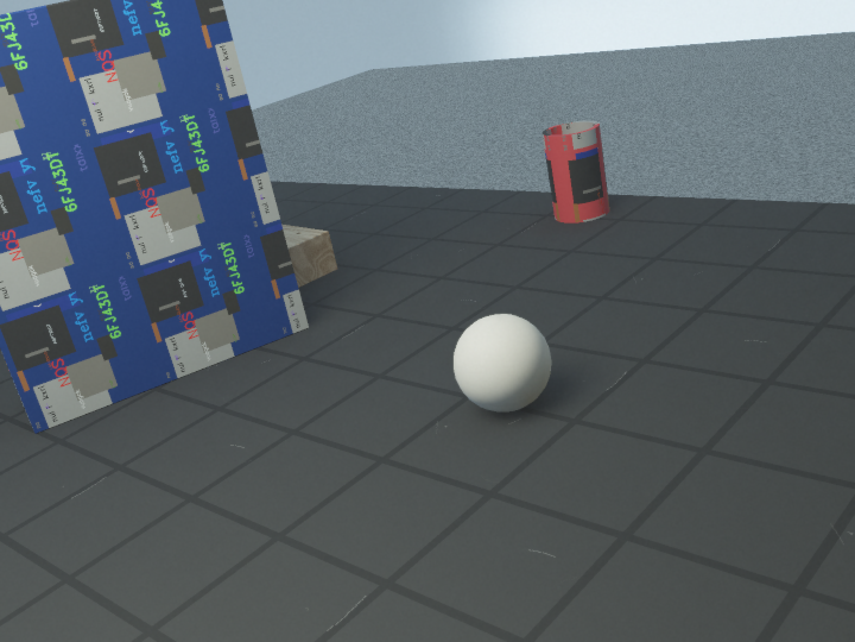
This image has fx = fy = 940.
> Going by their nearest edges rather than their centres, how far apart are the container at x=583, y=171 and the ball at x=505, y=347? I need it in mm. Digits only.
228
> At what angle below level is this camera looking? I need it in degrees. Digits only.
22
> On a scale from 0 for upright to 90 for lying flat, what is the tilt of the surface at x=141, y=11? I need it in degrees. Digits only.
0
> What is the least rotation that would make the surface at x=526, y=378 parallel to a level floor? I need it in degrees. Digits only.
90
